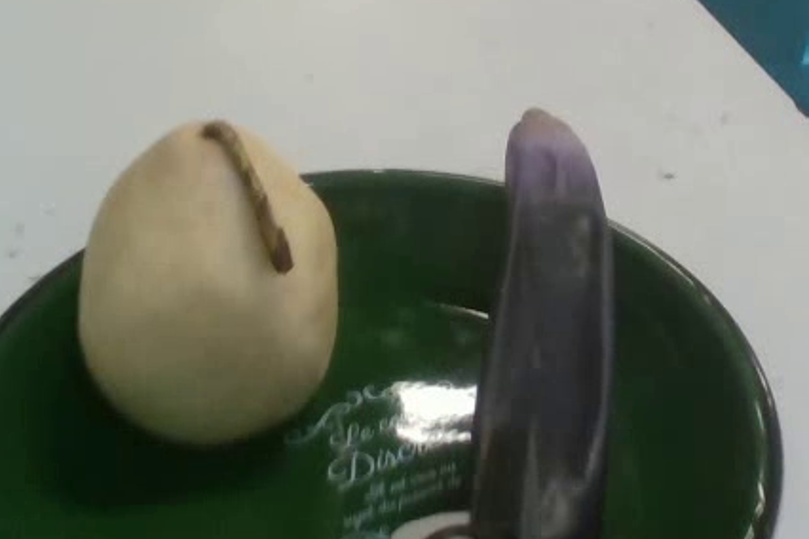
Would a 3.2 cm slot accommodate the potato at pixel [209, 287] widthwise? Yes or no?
No.
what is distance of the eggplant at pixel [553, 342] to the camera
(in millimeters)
315 mm.
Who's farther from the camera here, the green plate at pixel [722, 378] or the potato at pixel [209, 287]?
The green plate.
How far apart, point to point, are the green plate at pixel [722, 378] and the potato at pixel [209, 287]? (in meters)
0.149 m.
